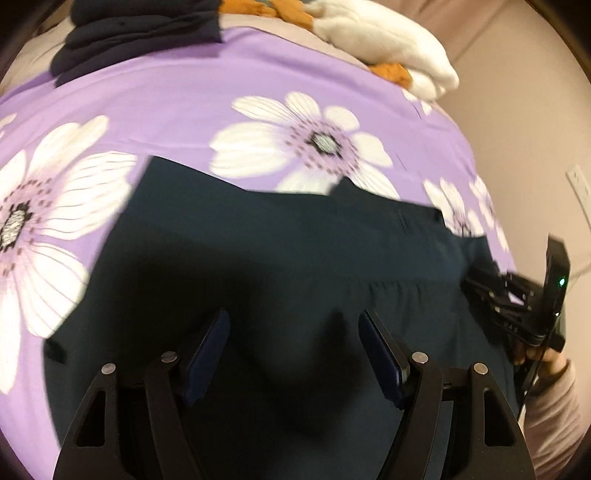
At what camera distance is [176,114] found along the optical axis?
0.579 ft

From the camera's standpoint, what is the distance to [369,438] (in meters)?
0.103

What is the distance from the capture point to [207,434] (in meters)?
0.080

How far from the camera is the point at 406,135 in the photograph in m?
0.383

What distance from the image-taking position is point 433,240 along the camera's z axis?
205mm

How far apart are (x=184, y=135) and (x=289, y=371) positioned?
0.206 meters

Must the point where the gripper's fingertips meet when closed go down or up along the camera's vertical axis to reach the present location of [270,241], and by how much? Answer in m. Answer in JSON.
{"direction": "up", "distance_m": 0.042}

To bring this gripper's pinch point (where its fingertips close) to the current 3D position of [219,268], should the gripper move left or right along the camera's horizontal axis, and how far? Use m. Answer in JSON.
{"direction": "left", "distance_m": 0.040}

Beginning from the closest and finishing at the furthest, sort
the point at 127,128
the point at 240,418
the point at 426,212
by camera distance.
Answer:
the point at 240,418 → the point at 127,128 → the point at 426,212

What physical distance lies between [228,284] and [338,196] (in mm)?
112

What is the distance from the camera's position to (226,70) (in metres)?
0.247

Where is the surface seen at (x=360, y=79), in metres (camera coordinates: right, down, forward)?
(0.133, -0.353, 0.349)

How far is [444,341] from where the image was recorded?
163mm

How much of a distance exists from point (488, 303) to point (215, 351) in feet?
0.878

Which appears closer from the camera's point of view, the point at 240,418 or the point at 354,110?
the point at 240,418

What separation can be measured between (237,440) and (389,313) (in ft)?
0.417

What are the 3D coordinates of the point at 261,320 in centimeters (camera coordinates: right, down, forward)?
(-1.8, 3.6, 11.7)

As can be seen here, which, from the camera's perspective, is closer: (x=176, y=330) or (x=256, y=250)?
(x=176, y=330)

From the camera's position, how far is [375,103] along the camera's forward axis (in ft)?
1.264

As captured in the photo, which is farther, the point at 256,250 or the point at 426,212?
the point at 426,212

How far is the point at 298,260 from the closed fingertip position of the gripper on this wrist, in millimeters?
31

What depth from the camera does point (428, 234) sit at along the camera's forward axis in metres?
0.208

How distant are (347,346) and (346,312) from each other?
0.070ft

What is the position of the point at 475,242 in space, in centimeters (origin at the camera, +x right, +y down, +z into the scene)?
(28.1, -1.7, 27.2)

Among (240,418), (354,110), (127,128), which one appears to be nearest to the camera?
(240,418)

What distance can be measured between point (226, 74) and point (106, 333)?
338 millimetres

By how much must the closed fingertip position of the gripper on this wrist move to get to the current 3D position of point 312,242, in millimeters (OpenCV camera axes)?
(11, -42, 17)
